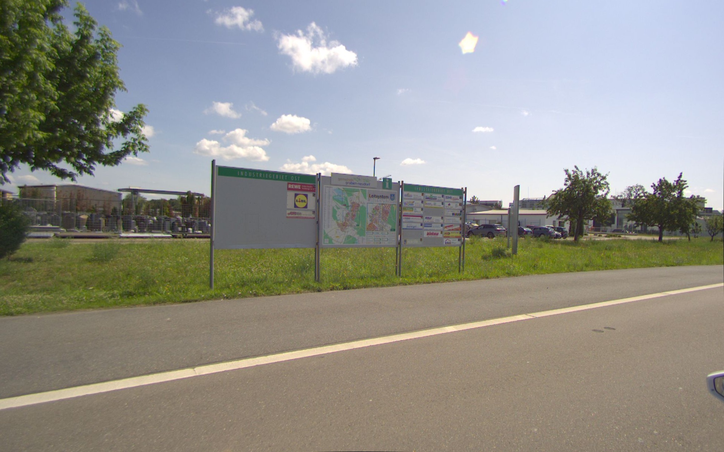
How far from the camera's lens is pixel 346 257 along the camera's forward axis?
1181 cm

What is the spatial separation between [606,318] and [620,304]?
4.76 feet

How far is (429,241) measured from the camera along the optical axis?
37.8 ft

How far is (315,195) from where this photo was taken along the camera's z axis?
9.50 m

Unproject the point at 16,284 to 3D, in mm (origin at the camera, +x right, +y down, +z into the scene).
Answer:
(-6889, 1055, 7345)

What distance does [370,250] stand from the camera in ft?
44.4

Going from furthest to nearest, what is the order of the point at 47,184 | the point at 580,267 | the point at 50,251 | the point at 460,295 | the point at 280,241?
the point at 47,184 > the point at 580,267 > the point at 50,251 > the point at 280,241 > the point at 460,295

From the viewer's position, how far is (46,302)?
6.59 meters

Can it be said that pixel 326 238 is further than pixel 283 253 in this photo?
No

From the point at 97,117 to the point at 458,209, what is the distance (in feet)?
33.4

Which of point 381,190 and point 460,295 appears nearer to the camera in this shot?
point 460,295

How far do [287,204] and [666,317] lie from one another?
7.97 m

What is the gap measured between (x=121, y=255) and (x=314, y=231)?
17.6ft

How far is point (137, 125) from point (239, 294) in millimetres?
5845

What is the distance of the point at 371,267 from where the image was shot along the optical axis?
10.9 meters

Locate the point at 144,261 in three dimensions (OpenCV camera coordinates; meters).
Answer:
(-5.67, 0.83, 9.54)

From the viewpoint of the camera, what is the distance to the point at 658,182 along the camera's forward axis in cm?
3636

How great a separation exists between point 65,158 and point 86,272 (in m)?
3.78

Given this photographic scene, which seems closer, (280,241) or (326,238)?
(280,241)

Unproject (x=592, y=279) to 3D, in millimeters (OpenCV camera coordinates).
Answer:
(6867, 1473, 11211)

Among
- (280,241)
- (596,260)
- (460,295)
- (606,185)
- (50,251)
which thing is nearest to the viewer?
(460,295)

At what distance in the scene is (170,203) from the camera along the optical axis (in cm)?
5798

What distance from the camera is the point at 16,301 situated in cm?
642
